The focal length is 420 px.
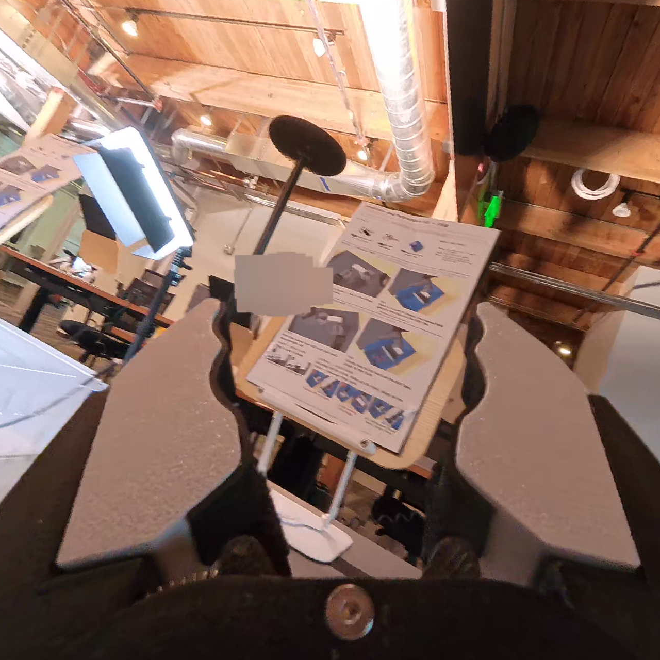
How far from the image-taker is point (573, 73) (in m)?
2.67

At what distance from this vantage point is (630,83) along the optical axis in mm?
2562

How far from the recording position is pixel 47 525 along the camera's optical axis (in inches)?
2.57

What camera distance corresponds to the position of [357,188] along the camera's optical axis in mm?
3869

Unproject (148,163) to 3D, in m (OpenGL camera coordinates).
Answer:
(-0.392, 0.368, -0.931)

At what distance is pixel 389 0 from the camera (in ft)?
6.38

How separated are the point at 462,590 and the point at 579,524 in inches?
0.96

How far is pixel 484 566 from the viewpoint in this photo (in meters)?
0.07

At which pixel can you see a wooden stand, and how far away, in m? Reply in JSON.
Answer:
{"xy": [419, 444], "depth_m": 0.589}

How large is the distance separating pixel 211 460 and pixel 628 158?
3715 mm

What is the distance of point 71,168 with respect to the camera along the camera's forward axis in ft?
4.05

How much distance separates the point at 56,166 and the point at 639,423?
16.473ft

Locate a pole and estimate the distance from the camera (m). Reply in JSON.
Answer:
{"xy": [307, 152], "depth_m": 1.991}

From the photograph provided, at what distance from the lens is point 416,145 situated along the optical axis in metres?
2.88

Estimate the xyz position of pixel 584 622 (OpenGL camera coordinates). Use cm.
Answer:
(3.1, -3.6, -4.9)

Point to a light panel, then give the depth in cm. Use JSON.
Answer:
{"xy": [132, 196], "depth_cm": 92.3}
